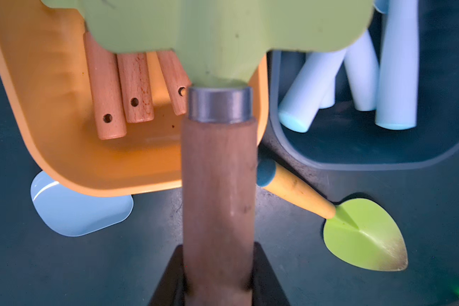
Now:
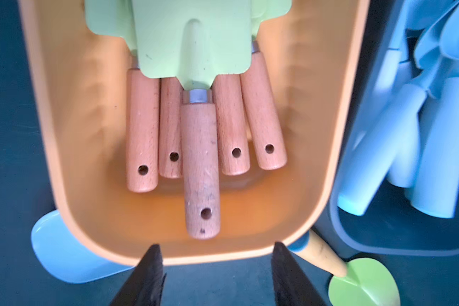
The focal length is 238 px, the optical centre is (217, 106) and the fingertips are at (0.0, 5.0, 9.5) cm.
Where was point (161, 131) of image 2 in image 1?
[122, 83]
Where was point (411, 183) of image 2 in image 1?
[374, 103]
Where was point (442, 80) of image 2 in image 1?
out of view
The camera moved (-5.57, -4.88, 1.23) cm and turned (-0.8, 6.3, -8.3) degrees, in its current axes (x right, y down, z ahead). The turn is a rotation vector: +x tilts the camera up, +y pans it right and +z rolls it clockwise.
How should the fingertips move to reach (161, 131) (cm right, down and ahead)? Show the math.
Same point in image 1: (122, 83)
Lens distortion: small
With the camera's turn undone = (122, 83) rotated by (0.8, -6.3, 8.3) degrees = (95, 62)
Parallax in y = 62 - 131 = -69 px
Pixels from centre = 62 - 106 = -44 px
Depth = (focal length × move down - pixels from centre × move ahead) / parallax = (238 × (-4.88) - (-44) × 1.23) / (-69) = (-1161.44 - (-54.12)) / (-69) = -1107.32 / (-69) = 16.0 cm
Right of the camera = (x - centre x) × depth / focal length = (161 - 217) × 16.0 / 238 = -3.8 cm
Down from the camera = (y - centre y) × depth / focal length = (131 - 106) × 16.0 / 238 = 1.7 cm
From the fingertips = (right, down, depth) - fingertips = (-3.8, 1.7, 16.0) - (0.0, 5.0, 9.5) = (-3.8, -3.3, 6.5) cm
Would closing now pinch that exact spot? no
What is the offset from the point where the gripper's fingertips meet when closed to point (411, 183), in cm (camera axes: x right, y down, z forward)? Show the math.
Same point in image 1: (374, 103)
Lens distortion: small
With the camera's turn undone = (374, 103) rotated by (0.8, -6.3, 8.3) degrees = (338, 119)
Parallax in x = 338 - 411 = -73 px
Pixels from centre = 338 - 217 = 121 px
Depth = (focal length × move right - pixels from centre × move ahead) / parallax = (238 × (-5.57) - 121 × 1.23) / (-73) = (-1325.66 - 148.83) / (-73) = -1474.49 / (-73) = 20.2 cm
Right of the camera ≈ 16.5 cm
Down from the camera ≈ 6.1 cm
From the fingertips = (right, down, depth) - fingertips = (16.5, 6.1, 20.2) - (0.0, 5.0, 9.5) = (16.5, 1.1, 10.7) cm
Would closing now pinch that exact spot? no
